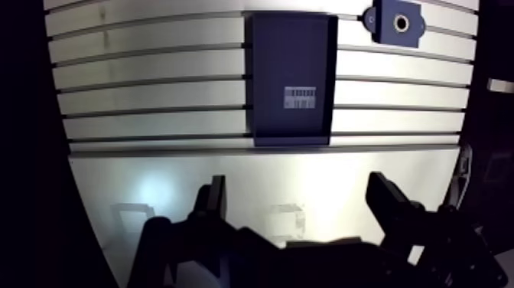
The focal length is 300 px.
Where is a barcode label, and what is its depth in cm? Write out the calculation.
Pixel: (300, 96)
Edges: (299, 86), (299, 108)
Span in the image = 108 − 86 = 22 px
Actual span ≈ 3.5 cm
Depth = focal length × actual span ÷ span in the image = 300 × 3.5 ÷ 22 = 47.7 cm
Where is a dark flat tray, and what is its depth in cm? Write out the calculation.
Pixel: (275, 60)
Edges: (246, 78), (334, 78)
Span in the image = 334 − 246 = 88 px
Actual span ≈ 13.8 cm
Depth = focal length × actual span ÷ span in the image = 300 × 13.8 ÷ 88 = 47.0 cm
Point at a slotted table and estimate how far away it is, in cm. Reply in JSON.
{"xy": [153, 92], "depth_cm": 46.1}
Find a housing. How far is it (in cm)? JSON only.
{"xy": [393, 24], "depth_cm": 38.6}
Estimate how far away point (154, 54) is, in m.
0.435
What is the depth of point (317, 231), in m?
0.580
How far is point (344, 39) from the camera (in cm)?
42.4
